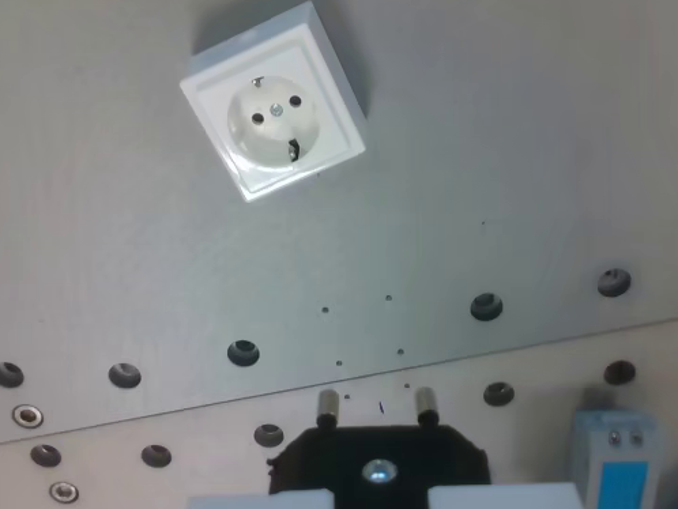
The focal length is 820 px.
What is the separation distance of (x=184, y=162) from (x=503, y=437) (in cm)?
24.9

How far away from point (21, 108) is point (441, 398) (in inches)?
10.78

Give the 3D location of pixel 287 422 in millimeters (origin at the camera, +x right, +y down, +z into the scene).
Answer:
(-30, 100, 489)

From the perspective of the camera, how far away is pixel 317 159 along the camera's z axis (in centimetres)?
36.5

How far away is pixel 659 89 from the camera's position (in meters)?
0.405

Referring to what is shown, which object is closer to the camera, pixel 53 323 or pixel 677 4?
pixel 677 4

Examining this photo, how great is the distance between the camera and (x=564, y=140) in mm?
415

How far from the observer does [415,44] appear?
1.296 feet

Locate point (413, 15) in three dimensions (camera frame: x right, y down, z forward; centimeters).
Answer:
(3.4, -11.0, 39.0)

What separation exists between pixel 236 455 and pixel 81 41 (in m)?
0.251

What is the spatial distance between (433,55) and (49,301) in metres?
0.241

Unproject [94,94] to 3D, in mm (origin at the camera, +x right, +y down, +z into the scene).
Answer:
(-116, -76, 405)

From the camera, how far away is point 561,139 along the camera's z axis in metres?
0.415

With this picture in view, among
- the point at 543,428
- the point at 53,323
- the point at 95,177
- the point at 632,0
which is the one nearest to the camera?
the point at 632,0

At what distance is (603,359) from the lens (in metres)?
0.472

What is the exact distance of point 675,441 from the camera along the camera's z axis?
500mm

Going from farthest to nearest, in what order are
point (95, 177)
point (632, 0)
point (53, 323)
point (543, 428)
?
point (543, 428)
point (53, 323)
point (95, 177)
point (632, 0)

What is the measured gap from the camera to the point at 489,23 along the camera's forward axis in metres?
0.392

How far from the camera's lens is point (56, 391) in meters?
0.479

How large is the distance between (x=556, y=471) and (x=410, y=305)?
15.4 cm

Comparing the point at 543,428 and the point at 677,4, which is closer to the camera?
the point at 677,4

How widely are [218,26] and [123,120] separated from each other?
66mm
